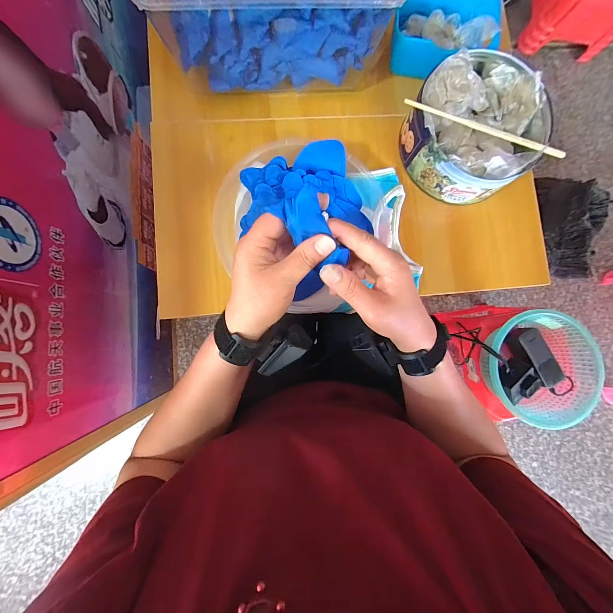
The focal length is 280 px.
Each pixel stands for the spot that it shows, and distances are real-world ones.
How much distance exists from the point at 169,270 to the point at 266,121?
0.271 m

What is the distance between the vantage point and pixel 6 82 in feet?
1.167

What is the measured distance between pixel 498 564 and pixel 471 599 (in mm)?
29

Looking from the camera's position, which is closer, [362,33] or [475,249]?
[362,33]

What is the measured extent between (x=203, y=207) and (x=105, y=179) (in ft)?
0.953

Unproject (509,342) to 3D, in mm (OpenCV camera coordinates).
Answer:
(460, 81, 629)

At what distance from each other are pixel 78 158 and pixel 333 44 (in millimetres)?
443

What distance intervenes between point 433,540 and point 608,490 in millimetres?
1182

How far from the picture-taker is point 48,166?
1.359ft

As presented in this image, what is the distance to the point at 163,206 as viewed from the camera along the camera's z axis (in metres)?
0.401

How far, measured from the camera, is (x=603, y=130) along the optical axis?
3.151 feet

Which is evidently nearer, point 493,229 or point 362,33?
point 362,33

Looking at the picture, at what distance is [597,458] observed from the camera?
88.0cm

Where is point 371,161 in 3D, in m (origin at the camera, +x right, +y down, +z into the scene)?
(0.100, -0.222, 0.430)

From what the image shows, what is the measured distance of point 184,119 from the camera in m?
0.418

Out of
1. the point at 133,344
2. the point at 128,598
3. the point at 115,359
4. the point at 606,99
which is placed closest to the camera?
the point at 128,598

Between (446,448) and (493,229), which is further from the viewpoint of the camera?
(493,229)

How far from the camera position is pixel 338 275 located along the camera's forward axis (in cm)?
24.4

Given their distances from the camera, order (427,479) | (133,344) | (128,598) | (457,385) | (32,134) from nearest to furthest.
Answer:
(128,598) → (427,479) → (457,385) → (32,134) → (133,344)

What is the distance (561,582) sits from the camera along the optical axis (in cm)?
17.2

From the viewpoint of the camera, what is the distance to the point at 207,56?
356 mm

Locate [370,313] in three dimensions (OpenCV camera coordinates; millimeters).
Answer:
(59, 7, 255)

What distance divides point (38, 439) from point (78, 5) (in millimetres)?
803
